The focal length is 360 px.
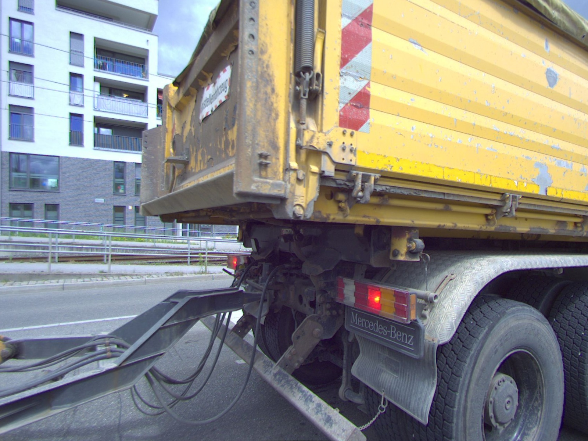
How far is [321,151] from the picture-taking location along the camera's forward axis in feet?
4.88

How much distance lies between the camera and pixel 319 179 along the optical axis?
4.72 ft

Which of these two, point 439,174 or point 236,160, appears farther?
point 439,174

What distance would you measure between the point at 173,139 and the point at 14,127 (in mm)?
29658

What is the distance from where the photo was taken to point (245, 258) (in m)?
3.14

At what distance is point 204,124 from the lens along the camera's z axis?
234cm

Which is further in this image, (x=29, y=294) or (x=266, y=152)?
(x=29, y=294)

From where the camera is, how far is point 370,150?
1.51 meters

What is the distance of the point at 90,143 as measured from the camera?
91.3ft

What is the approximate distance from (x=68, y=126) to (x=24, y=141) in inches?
117

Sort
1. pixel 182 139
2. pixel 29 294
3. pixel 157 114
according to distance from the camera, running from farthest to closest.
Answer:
pixel 29 294 > pixel 157 114 > pixel 182 139

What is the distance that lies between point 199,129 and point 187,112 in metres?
0.40

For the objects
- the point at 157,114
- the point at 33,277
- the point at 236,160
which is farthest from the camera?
the point at 33,277

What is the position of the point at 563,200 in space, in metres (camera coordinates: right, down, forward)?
(1.65, -0.12, 2.18)

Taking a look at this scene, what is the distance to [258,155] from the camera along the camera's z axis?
144 cm

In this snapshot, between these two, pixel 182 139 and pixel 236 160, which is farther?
pixel 182 139

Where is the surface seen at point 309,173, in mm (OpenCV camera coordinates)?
(61, -180, 1447)

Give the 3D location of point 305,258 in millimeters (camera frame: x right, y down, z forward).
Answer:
(73, 234, 2286)

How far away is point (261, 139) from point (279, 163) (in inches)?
4.8

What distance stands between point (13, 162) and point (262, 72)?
120 feet

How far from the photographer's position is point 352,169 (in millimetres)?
1512

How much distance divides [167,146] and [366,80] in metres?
2.45

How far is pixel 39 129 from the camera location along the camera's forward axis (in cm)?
2627
